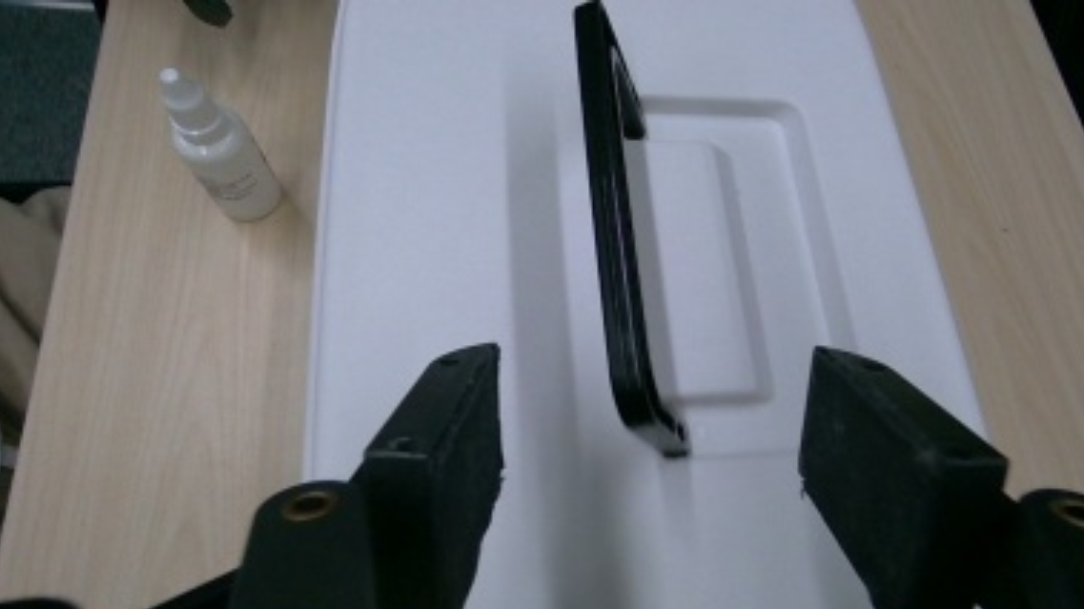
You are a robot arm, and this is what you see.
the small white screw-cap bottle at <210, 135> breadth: 1.1 inches
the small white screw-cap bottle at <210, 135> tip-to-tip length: 3.2 inches
